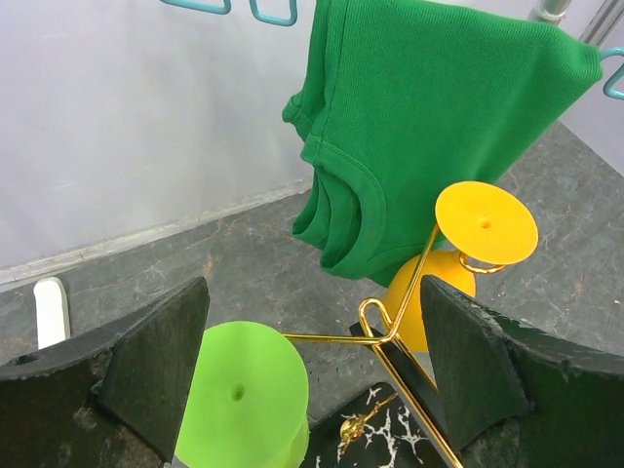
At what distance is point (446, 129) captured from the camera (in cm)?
26.8

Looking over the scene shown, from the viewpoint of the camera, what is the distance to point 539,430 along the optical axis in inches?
2.72

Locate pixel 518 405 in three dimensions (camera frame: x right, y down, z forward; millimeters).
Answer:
(40, 35, 76)

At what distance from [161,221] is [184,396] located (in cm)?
48.2

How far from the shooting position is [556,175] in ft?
2.32

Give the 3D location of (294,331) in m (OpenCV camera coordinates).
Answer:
(-0.031, 0.132, 0.510)

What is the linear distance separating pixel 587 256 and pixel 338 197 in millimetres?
500

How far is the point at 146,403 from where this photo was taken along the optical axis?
9.5 centimetres

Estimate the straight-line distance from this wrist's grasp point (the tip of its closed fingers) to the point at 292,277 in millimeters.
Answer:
407

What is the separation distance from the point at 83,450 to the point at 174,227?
0.53m

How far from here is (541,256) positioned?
605 mm

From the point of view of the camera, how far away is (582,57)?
0.22m

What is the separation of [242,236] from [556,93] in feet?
1.47

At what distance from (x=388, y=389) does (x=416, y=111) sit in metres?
0.34

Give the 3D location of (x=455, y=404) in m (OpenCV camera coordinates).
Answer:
(0.040, 0.050, 0.110)

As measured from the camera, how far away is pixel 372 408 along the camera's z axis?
0.45m

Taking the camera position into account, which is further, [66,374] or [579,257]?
[579,257]

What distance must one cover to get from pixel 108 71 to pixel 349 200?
26.1 centimetres

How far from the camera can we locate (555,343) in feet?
0.27

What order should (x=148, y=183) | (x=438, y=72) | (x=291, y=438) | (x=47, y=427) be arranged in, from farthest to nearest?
(x=148, y=183) → (x=438, y=72) → (x=291, y=438) → (x=47, y=427)

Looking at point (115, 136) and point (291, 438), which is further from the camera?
point (115, 136)

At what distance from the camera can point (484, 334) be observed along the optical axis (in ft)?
0.30

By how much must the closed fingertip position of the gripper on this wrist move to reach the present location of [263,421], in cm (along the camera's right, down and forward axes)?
(-2.4, 7.4, 3.8)

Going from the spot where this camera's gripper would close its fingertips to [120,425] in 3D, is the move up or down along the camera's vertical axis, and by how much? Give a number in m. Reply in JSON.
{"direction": "down", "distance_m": 0.023}

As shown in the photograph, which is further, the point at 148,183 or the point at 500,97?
the point at 148,183

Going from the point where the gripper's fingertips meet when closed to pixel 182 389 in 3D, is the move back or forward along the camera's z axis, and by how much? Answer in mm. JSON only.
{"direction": "back", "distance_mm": 29}

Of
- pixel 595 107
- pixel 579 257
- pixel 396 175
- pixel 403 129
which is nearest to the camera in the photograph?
pixel 403 129
